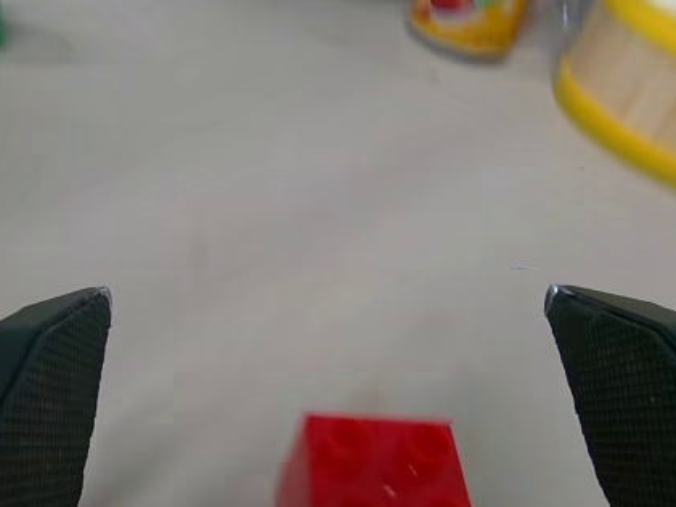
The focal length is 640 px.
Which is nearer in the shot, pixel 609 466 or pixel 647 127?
pixel 609 466

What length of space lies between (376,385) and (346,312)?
0.03 meters

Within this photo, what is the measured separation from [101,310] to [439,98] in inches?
10.06

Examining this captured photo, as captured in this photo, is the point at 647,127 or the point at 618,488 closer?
the point at 618,488

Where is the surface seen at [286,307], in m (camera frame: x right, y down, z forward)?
(-0.016, 0.016, 0.191)

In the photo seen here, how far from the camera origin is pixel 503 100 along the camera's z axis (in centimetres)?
33.3

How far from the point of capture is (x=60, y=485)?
74mm

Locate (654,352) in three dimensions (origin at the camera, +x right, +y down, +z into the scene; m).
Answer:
(0.038, 0.012, 0.080)

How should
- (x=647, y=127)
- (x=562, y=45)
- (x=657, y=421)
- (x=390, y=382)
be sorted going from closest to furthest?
(x=657, y=421), (x=390, y=382), (x=647, y=127), (x=562, y=45)

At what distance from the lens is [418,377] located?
0.17 m

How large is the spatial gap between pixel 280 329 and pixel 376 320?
2.9cm

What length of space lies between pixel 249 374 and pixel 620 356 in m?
0.10

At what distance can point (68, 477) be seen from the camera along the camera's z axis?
3.04 inches

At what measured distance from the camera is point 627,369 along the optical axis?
86 millimetres

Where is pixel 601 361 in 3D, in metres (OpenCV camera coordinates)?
(0.036, 0.015, 0.092)

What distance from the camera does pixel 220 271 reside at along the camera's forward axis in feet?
0.64

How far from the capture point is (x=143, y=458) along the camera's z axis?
5.63 inches

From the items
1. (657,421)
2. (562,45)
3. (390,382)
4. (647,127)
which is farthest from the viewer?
(562,45)

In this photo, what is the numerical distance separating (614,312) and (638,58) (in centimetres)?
26.0

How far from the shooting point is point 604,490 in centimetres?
9.1

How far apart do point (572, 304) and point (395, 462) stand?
4.3 cm

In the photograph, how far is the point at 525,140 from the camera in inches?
12.11

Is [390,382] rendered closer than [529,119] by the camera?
Yes
